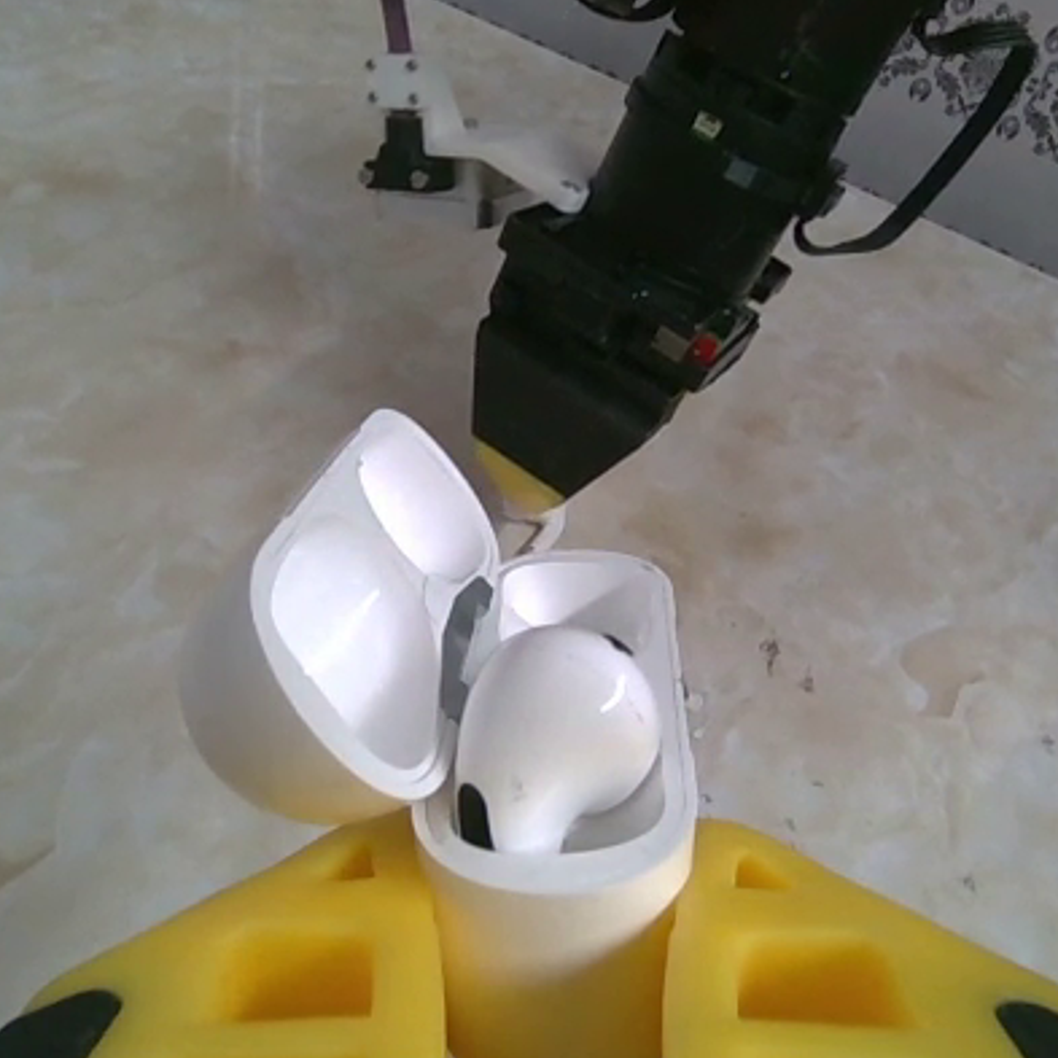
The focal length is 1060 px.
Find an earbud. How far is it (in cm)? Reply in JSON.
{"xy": [561, 720], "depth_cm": 7.6}
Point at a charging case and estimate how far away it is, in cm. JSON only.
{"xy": [335, 652], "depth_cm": 8.0}
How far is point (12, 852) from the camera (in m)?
0.257
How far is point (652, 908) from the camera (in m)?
0.074
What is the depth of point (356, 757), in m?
0.071
